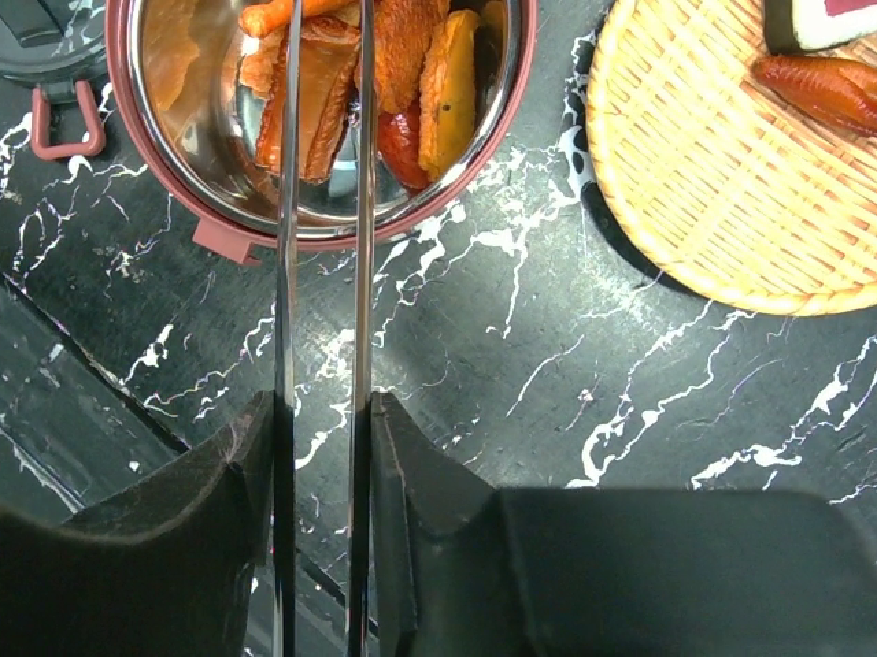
- If the gripper's shell got scuffed by the lid at (30,40), which side, right or left in the camera's view, would the scuff most likely be on?
= left
- Cutting the print down the middle and keeping only the right piece, would you still have most of the woven plate at (773,205)?
= yes
- To slide the lid at (30,40) to the horizontal centre of the photo, which way should it move, right or left?
= right
